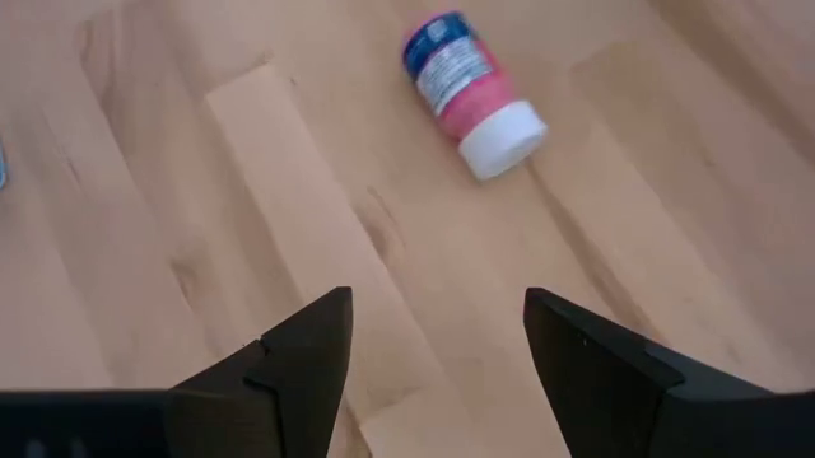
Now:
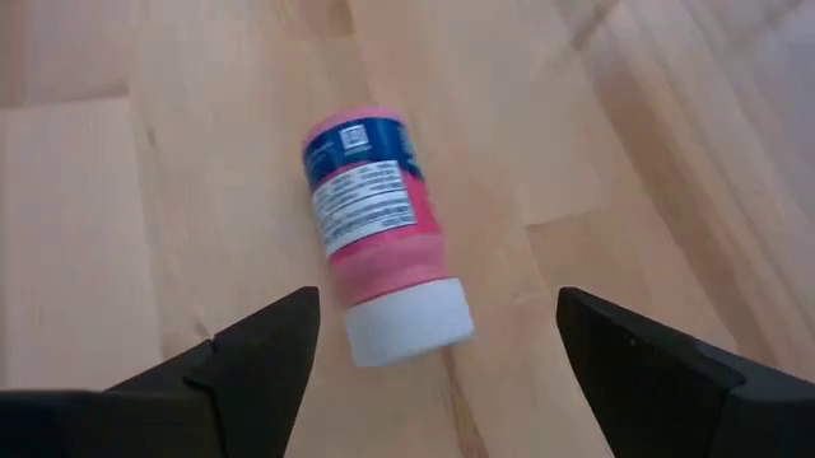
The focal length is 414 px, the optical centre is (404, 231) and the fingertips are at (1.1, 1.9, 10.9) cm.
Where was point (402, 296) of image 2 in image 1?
[493, 119]
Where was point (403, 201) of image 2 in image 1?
[478, 59]
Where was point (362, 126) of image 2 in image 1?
[441, 20]
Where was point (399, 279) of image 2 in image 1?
[488, 109]
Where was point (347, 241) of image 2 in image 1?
[449, 97]
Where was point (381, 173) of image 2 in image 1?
[462, 45]
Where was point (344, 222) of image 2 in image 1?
[445, 85]
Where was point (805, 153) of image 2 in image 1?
out of view
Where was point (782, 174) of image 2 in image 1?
out of view
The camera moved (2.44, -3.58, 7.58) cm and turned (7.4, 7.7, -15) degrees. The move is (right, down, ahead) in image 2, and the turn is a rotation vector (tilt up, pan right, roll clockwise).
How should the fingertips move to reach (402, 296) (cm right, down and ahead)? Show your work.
Match in image 1: (493, 119)
Lens distortion: small
Without the rotation = (493, 119) rotated by (-7.4, -7.7, 15) degrees = (453, 194)
Parallax in y = 194 - 296 = -102 px
Pixels from centre = 194 - 231 = -37 px
Depth = (focal length * move down - pixels from centre * move ahead) / parallax = (414 * (-3.58) - (-37) * 7.58) / (-102) = (-1482.12 - (-280.46)) / (-102) = -1201.66 / (-102) = 11.8 cm
Right of the camera = (x - centre x) * depth / focal length = (402 - 404) * 11.8 / 414 = -0.1 cm
Down from the camera = (y - centre y) * depth / focal length = (296 - 231) * 11.8 / 414 = 1.9 cm
Offset = (right, down, depth) - fingertips = (-0.1, 1.9, 11.8) - (1.1, 1.9, 10.9) = (-1.2, 0.0, 0.9) cm
Would closing now pinch that exact spot? maybe
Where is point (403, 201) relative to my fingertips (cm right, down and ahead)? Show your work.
Match in image 1: (478, 59)
Lens distortion: small
Without the rotation = (478, 59) rotated by (-7.4, -7.7, 15) degrees = (453, 137)
Parallax in y = 137 - 201 = -64 px
Pixels from centre = 137 - 231 = -94 px
Depth = (focal length * move down - pixels from centre * move ahead) / parallax = (414 * (-3.58) - (-94) * 7.58) / (-64) = (-1482.12 - (-712.52)) / (-64) = -769.6 / (-64) = 12.0 cm
Right of the camera = (x - centre x) * depth / focal length = (403 - 404) * 12.0 / 414 = 0.0 cm
Down from the camera = (y - centre y) * depth / focal length = (201 - 231) * 12.0 / 414 = -0.9 cm
Offset = (right, down, depth) - fingertips = (0.0, -0.9, 12.0) - (1.1, 1.9, 10.9) = (-1.1, -2.8, 1.1) cm
Would closing now pinch that exact spot? no
